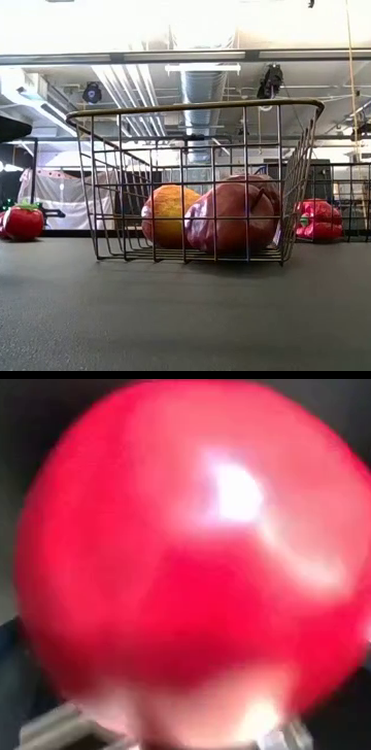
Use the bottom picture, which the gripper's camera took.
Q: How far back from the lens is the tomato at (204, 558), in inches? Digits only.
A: 2.6
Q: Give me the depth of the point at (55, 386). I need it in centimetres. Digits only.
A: 8.7
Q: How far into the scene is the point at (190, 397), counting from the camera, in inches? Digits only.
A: 2.8
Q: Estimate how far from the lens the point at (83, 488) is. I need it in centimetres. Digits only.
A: 6.9
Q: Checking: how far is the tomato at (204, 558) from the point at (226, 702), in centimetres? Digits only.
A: 2.9
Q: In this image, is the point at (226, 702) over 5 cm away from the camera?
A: Yep.
